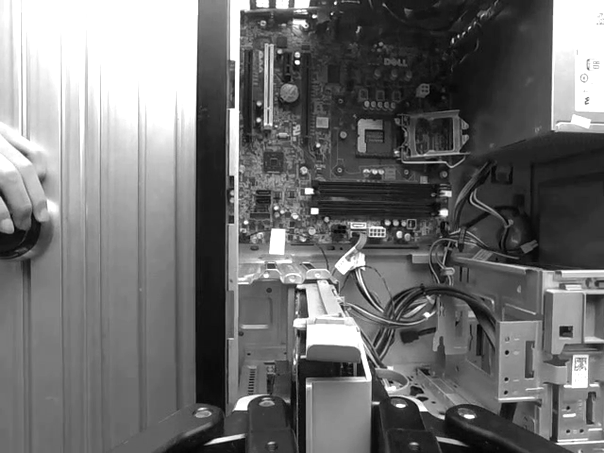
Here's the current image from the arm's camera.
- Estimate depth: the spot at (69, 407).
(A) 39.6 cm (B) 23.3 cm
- A
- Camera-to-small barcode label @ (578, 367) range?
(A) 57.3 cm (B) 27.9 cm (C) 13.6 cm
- B
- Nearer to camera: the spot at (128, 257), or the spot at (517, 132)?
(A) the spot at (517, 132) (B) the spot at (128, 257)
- A
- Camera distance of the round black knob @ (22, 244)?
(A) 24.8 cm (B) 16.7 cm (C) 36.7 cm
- C
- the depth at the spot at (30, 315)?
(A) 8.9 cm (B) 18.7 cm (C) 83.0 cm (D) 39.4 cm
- D
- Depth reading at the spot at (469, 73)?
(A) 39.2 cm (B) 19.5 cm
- A
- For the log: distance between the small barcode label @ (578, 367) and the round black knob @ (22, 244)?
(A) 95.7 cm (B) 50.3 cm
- B
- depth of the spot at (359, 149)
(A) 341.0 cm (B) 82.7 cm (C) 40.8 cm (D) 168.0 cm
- C
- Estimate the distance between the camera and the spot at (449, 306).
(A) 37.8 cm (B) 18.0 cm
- A
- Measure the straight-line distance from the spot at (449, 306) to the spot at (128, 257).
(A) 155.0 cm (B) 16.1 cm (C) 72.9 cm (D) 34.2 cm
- D
